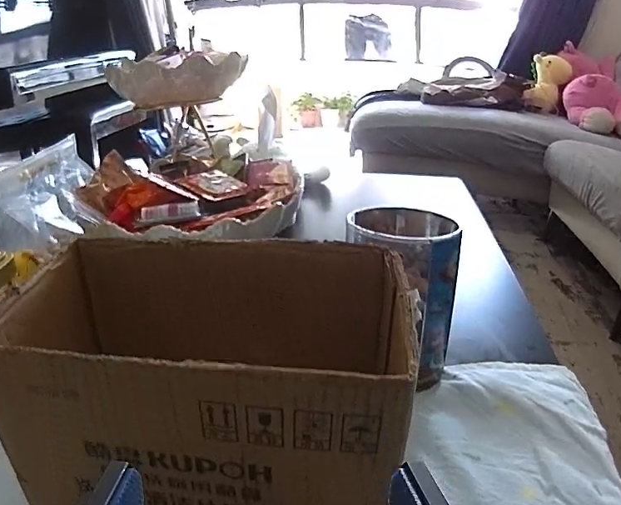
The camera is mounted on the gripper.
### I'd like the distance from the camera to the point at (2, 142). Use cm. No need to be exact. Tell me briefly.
The depth of the point at (2, 142) is 188 cm.

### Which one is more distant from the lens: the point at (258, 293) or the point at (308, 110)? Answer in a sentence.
Seen from the camera, of the point at (258, 293) and the point at (308, 110) the further one is the point at (308, 110).

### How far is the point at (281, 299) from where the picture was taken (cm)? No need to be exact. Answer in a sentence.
The estimated depth of the point at (281, 299) from the camera is 35 cm.

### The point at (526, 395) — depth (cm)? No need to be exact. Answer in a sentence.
The image puts the point at (526, 395) at a depth of 40 cm.

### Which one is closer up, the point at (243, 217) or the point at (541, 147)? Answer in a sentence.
Of the point at (243, 217) and the point at (541, 147), the shallower in depth is the point at (243, 217).

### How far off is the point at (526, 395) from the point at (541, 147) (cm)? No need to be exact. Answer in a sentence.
In the real scene, the point at (541, 147) and the point at (526, 395) are separated by 158 cm, point to point.

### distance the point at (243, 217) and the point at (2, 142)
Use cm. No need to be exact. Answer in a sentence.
Taking depth into account, the point at (243, 217) and the point at (2, 142) are 187 cm apart.

